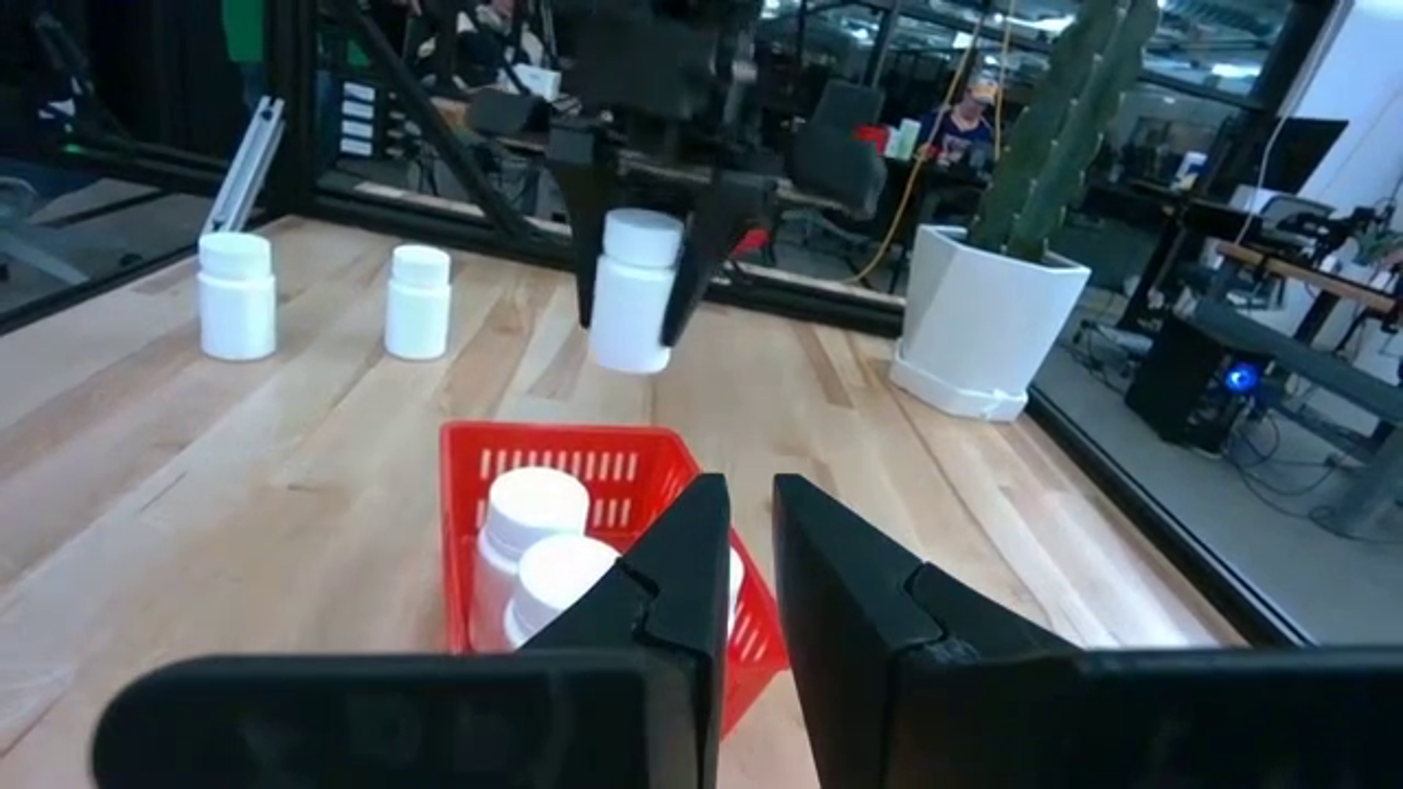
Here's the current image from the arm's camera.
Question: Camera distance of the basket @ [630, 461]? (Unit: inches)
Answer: ~14.1in

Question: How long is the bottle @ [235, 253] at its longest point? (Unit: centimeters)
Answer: ~7.8cm

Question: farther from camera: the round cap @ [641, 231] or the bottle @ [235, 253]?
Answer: the bottle

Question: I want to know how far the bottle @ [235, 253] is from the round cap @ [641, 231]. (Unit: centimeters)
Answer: ~27.1cm

